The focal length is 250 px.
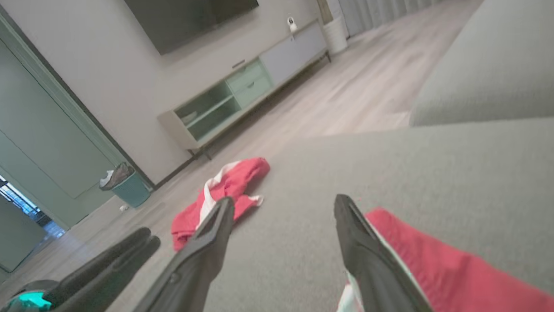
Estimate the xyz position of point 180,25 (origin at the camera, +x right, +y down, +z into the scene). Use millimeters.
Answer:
(-845, -1138, 2302)

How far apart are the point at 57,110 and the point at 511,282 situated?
302.3 cm

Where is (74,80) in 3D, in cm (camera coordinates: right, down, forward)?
(-151.7, -56.2, 190.8)

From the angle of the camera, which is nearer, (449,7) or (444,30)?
(444,30)

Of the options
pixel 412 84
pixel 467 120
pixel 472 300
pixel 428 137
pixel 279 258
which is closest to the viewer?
pixel 472 300

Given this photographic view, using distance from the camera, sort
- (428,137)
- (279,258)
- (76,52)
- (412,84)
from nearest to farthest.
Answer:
(279,258) → (428,137) → (412,84) → (76,52)

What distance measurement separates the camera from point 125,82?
2.116 metres

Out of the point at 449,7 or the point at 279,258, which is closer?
the point at 279,258

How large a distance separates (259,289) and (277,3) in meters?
3.389

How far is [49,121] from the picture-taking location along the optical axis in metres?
2.216

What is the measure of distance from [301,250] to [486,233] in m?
0.162

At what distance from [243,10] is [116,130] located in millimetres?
1716

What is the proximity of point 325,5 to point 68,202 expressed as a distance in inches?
141.51

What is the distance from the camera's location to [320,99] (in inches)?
80.42

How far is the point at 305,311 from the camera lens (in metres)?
0.200

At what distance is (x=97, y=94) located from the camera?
6.546 feet

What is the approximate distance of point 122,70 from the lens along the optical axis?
2.100 meters

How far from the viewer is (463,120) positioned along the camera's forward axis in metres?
0.446

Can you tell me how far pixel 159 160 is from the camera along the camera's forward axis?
2268 millimetres

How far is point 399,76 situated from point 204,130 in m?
1.615

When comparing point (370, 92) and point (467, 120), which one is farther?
point (370, 92)

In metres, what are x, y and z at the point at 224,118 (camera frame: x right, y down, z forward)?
(-0.494, -0.347, 2.416)

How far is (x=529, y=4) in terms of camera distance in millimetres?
566
